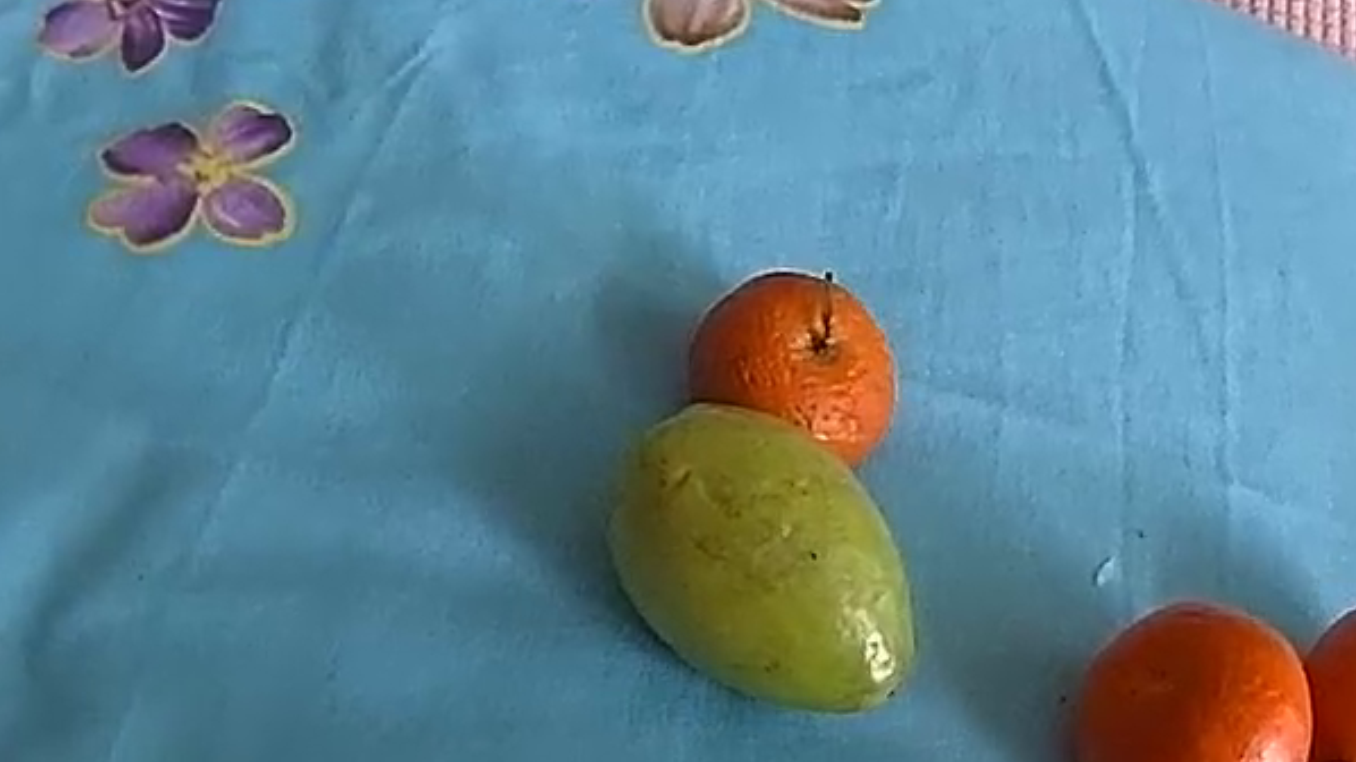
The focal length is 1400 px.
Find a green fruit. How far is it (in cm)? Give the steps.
Position in the image: (758, 556)
Edges: (637, 447), (899, 685)
Apparent size = √((899 − 637)² + (685 − 447)²) = 354 px
Real size ≈ 5.3 cm
Depth = focal length × real size ÷ apparent size = 1400 × 5.3 ÷ 354 = 21.0 cm
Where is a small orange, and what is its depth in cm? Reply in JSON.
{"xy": [1187, 731], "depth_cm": 18.6}
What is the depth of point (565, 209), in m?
0.268
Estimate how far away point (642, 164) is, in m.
0.277
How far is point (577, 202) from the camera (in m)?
0.269
